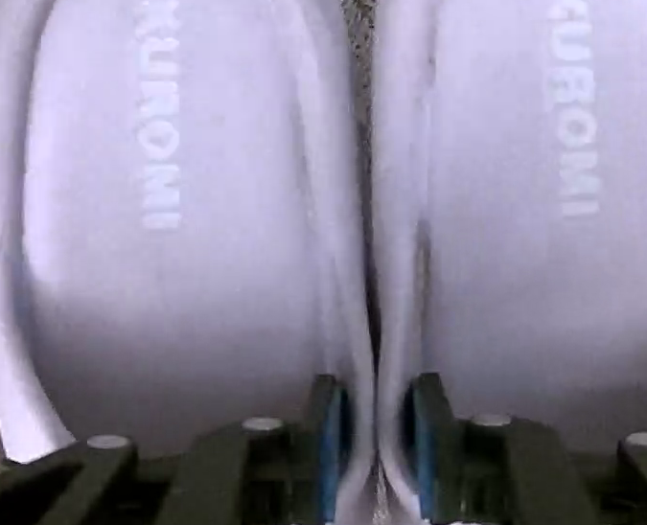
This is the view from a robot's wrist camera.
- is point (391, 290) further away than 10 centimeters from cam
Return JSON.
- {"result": true}
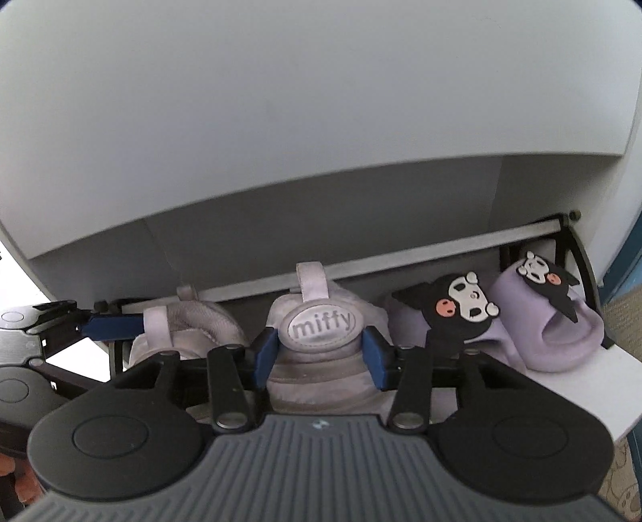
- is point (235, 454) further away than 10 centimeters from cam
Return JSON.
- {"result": false}
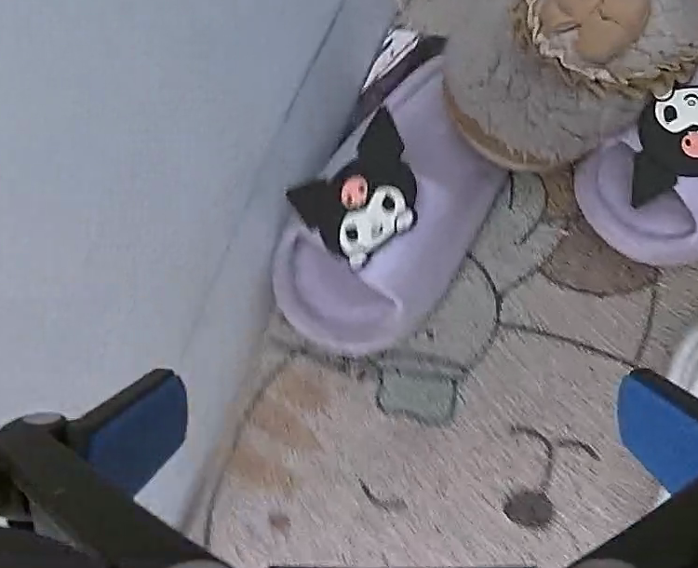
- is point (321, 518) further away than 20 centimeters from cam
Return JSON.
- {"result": true}
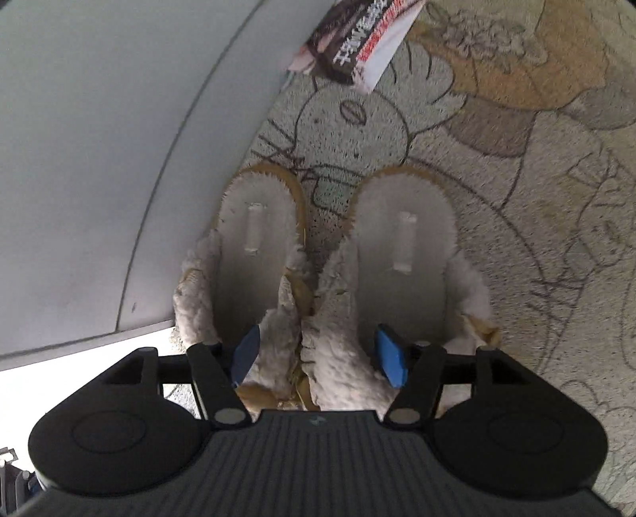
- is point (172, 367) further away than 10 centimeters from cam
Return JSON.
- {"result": false}
